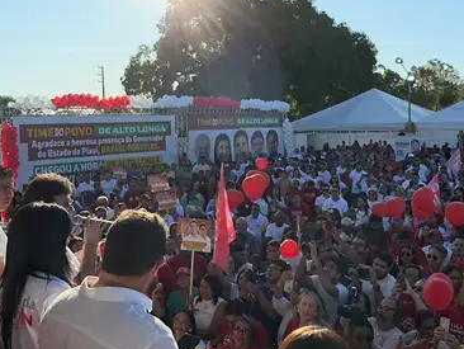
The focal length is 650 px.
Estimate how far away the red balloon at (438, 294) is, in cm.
436.3
